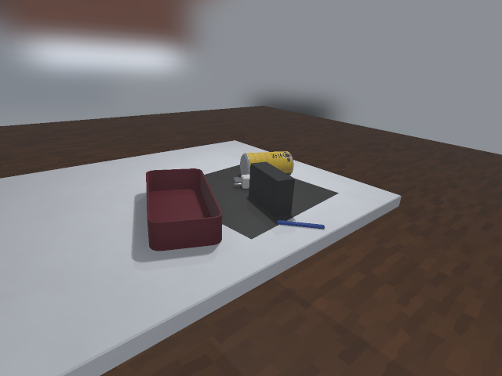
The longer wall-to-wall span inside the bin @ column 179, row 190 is 23.4 centimetres.
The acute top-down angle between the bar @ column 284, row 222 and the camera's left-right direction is 7 deg.
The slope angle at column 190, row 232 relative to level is 90 deg.
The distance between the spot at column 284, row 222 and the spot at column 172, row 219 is 20.4 centimetres.
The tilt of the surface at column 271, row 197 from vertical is 0 deg.
